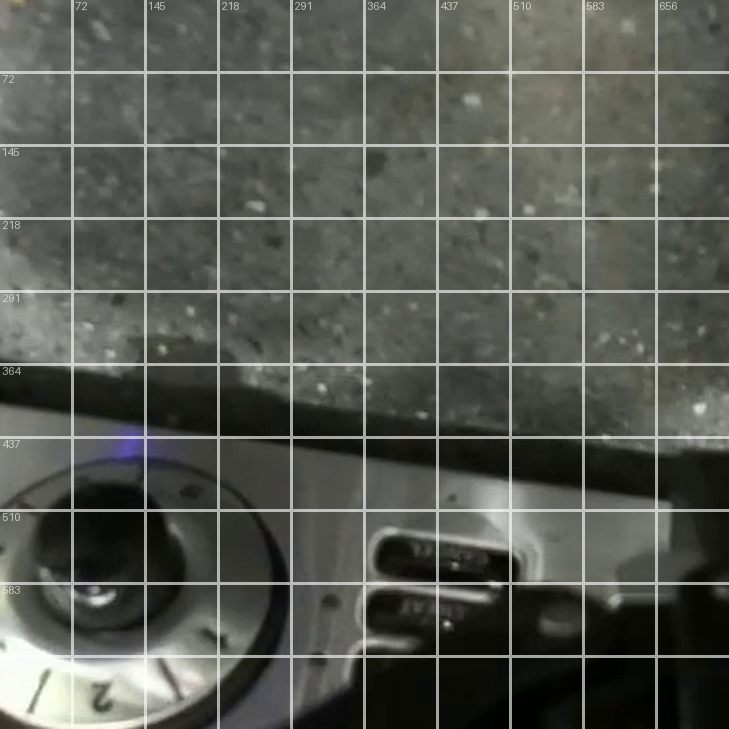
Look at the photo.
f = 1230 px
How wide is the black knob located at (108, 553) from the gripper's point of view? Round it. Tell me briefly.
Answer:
Somewhere near 2 centimeters.
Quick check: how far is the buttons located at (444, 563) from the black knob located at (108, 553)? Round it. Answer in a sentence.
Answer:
I'd say 6 centimeters.
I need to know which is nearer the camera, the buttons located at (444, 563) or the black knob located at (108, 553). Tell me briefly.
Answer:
The black knob, I think.
